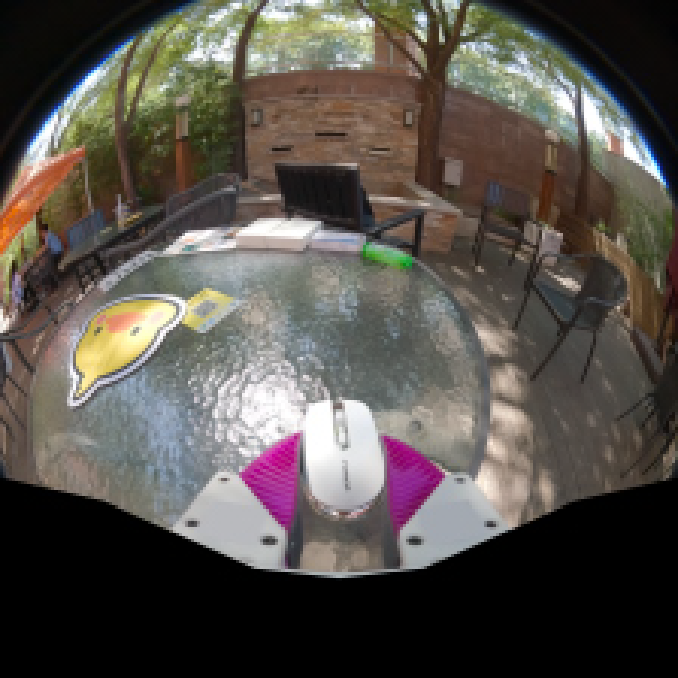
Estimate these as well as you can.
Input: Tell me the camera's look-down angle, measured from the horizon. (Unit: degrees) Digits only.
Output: 41
